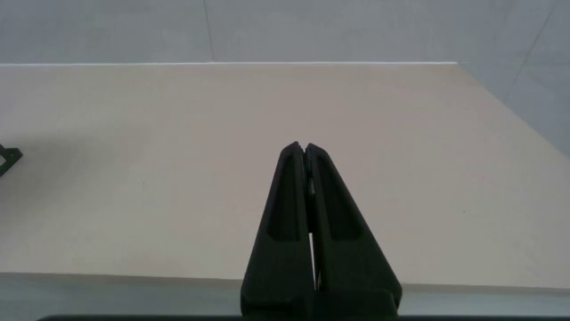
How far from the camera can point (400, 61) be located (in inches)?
29.14

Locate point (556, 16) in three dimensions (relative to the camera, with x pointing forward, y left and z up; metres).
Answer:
(0.665, -0.636, 0.335)

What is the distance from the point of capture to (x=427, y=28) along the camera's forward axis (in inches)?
27.23

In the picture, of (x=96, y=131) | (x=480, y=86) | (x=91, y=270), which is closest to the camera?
(x=91, y=270)

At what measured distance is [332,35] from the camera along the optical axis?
711 mm

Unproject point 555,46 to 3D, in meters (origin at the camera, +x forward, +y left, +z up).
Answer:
(0.709, -0.676, 0.283)

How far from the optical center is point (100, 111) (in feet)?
1.847

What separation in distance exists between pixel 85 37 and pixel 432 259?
89.0 centimetres

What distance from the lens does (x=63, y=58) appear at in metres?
0.767

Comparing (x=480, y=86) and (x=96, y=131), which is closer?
(x=96, y=131)

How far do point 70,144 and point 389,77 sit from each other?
64.7 cm

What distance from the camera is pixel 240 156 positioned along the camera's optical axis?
0.456 m

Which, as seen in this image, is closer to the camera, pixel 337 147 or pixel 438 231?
pixel 438 231

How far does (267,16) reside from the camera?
688 mm

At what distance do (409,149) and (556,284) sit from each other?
0.237 meters

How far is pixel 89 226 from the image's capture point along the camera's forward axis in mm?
366

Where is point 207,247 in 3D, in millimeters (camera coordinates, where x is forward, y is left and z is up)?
(342, 87, -102)

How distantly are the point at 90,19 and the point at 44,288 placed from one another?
2.160 ft

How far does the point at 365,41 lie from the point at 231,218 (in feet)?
1.894

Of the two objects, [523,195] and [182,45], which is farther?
[182,45]

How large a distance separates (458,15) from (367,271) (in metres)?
0.808

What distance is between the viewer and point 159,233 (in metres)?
0.357

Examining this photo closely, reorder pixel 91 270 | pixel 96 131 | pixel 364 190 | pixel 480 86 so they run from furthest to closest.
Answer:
pixel 480 86 > pixel 96 131 > pixel 364 190 > pixel 91 270
